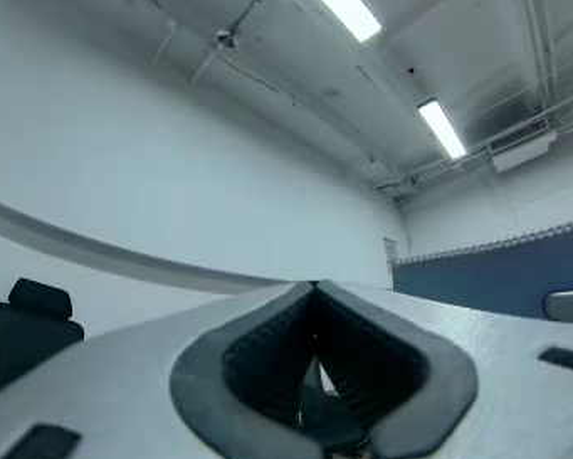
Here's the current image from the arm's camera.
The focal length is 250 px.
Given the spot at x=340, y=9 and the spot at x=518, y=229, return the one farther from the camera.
The spot at x=518, y=229.
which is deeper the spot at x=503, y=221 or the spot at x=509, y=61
The spot at x=503, y=221.
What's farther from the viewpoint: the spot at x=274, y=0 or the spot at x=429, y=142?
The spot at x=429, y=142.
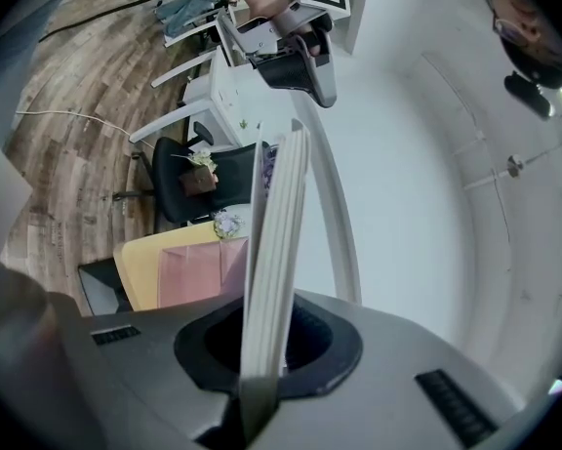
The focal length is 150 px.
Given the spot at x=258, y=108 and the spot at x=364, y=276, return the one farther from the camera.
The spot at x=258, y=108.
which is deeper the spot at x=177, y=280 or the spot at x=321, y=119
The spot at x=321, y=119.
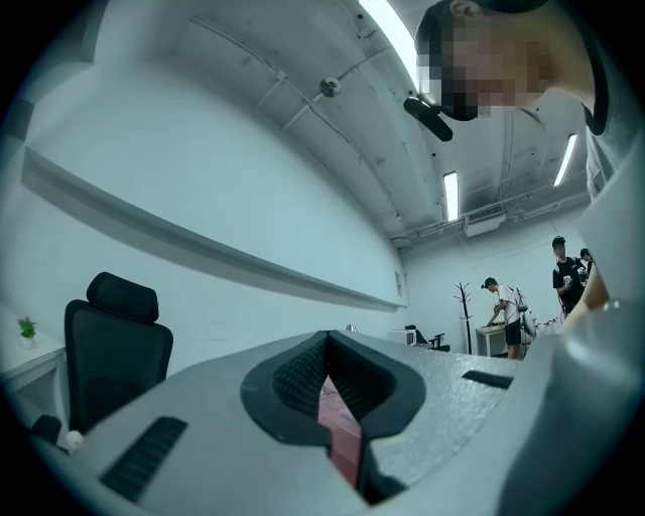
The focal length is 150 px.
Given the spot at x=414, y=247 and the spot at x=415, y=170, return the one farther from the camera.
The spot at x=414, y=247.
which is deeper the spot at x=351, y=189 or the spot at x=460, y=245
The spot at x=460, y=245.
